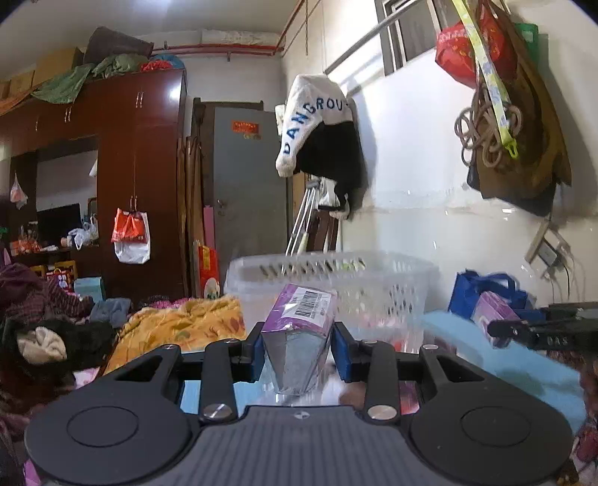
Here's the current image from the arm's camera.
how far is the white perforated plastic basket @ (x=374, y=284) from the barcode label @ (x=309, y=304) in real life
Roughly 17.6 cm.

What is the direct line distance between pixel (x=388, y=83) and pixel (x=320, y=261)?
Roughly 113.2 cm.

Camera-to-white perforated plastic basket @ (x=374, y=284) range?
Roughly 30.9 cm.

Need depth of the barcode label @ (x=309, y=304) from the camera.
Roughly 15.2 cm.

